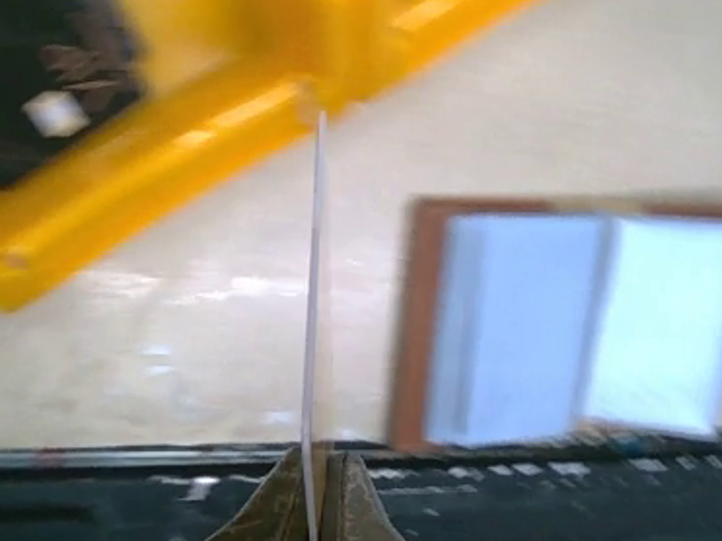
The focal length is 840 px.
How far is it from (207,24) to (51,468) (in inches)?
6.30

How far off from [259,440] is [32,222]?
0.13 metres

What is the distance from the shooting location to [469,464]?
0.36 metres

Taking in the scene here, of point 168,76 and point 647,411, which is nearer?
point 168,76

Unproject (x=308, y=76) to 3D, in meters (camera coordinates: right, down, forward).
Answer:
(-0.014, -0.053, 0.235)

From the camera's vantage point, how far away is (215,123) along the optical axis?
0.23m

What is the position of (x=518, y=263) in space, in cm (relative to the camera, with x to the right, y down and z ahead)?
(6.1, -0.2, 32.2)

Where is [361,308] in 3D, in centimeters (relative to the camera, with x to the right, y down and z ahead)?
(0.0, 1.5, 31.6)

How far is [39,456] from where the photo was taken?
289 millimetres

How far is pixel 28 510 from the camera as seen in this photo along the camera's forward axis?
289 millimetres

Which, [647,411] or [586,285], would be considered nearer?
[586,285]

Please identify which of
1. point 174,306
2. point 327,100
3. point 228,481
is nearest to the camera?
point 327,100

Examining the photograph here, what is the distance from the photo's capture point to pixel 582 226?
32.6 cm

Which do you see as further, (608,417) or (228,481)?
(608,417)

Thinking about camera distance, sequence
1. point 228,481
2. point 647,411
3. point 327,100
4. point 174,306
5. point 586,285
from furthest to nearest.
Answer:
point 647,411, point 586,285, point 228,481, point 174,306, point 327,100

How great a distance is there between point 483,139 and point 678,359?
130 millimetres

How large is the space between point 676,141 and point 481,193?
90 millimetres

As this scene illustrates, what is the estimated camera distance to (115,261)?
0.28m

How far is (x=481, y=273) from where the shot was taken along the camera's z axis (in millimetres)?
318

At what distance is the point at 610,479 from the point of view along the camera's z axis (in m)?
0.39

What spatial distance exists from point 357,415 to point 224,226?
0.10 meters

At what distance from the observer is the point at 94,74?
244mm

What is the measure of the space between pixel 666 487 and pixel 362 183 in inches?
8.87
